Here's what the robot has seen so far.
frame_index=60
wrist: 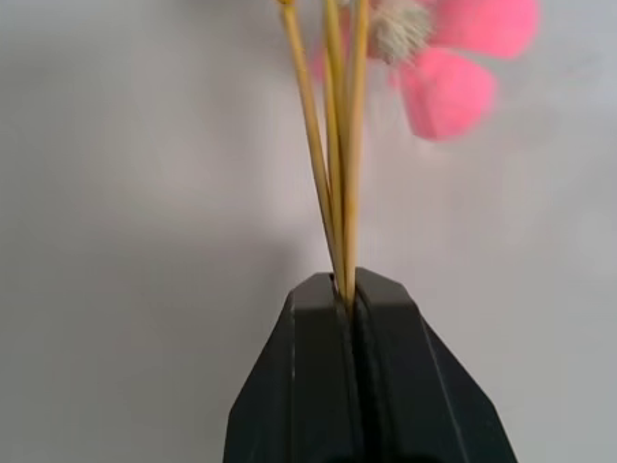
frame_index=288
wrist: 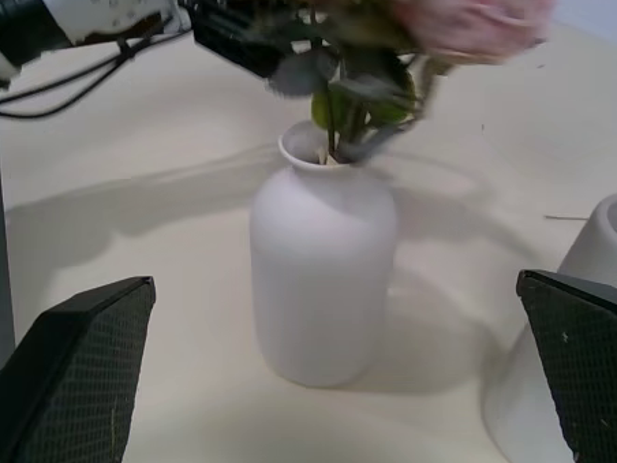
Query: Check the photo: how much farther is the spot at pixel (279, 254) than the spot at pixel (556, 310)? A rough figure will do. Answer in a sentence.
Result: The spot at pixel (279, 254) sits 6 inches further back.
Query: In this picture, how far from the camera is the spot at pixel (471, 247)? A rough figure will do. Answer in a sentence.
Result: The spot at pixel (471, 247) sits about 16 inches away.
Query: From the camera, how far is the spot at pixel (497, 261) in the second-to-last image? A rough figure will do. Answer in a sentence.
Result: It's 5 inches away.
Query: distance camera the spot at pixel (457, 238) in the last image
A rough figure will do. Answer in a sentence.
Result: The spot at pixel (457, 238) in the last image sits about 16 inches away.
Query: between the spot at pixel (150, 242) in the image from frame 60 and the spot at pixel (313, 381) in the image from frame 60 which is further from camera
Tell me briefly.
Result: The spot at pixel (150, 242) in the image from frame 60.
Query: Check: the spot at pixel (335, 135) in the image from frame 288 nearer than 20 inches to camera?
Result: yes
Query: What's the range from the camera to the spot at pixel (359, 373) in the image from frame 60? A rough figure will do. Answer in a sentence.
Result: The camera is 3 inches from the spot at pixel (359, 373) in the image from frame 60.
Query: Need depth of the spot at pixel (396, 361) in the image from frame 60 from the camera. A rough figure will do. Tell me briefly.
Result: About 3 inches.
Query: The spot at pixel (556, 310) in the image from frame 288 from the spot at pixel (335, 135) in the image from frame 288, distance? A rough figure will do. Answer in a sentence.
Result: I'd say 6 inches.
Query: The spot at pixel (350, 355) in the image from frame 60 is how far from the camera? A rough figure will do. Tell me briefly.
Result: Close to 3 inches.
